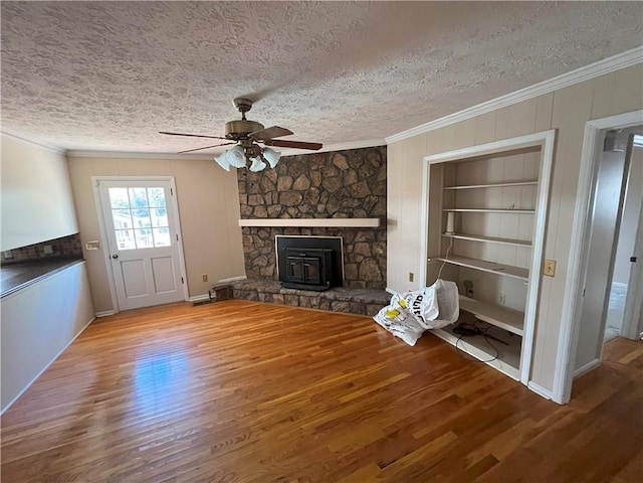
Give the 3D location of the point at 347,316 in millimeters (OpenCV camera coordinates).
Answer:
(359, 1050, 3785)

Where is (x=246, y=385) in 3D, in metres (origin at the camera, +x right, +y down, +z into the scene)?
(-0.67, 1.28, 2.40)

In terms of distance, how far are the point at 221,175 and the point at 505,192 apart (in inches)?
158

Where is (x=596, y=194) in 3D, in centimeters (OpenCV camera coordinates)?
(185, -31, 181)

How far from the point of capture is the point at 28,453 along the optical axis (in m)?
1.79

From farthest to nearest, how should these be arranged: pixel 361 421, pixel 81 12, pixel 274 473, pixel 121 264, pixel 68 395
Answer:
pixel 121 264, pixel 68 395, pixel 361 421, pixel 274 473, pixel 81 12

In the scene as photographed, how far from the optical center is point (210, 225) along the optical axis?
457 centimetres

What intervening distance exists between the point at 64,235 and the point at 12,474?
2.72 m

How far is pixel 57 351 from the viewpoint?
9.73ft

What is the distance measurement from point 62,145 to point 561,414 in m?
5.72

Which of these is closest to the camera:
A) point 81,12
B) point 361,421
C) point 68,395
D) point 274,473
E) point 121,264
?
point 81,12

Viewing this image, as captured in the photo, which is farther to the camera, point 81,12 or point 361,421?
point 361,421

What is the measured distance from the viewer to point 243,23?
3.85 ft

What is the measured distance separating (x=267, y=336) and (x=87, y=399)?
1663 millimetres

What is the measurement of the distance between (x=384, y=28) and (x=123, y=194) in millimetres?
4252

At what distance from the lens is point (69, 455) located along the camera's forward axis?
177 cm

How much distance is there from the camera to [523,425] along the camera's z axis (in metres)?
1.90

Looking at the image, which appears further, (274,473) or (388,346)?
(388,346)

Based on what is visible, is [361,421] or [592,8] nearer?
[592,8]

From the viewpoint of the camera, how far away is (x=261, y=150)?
213 centimetres

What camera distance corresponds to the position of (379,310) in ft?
12.1

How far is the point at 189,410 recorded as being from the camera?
2135 millimetres

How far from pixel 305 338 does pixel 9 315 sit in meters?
2.68
